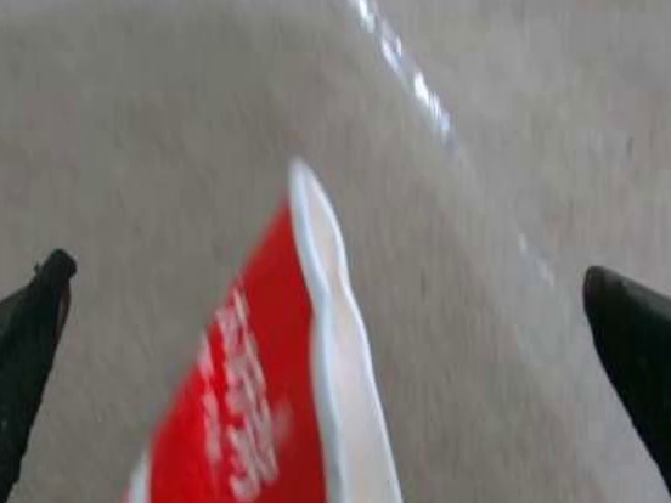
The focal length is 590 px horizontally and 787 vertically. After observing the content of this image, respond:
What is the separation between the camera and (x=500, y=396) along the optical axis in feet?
0.871

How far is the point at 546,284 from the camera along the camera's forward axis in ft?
0.990

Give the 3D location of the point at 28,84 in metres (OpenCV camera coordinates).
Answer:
(-0.145, -0.059, 0.273)

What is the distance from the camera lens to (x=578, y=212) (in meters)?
0.300

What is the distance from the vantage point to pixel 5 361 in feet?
0.288

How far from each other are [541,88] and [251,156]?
0.168m

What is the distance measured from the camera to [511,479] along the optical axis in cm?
24.6

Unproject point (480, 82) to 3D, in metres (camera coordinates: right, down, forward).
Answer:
(0.079, -0.069, 0.338)

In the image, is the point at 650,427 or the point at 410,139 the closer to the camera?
the point at 650,427

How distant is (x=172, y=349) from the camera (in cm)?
22.3

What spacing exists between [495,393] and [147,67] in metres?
0.204

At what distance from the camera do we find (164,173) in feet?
0.881

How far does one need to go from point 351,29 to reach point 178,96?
104 millimetres

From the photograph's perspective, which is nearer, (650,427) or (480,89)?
(650,427)

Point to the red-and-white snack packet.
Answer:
[248,467]

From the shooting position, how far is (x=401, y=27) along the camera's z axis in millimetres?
351

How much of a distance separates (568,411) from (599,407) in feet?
0.048

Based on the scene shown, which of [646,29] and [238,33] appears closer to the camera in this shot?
[238,33]
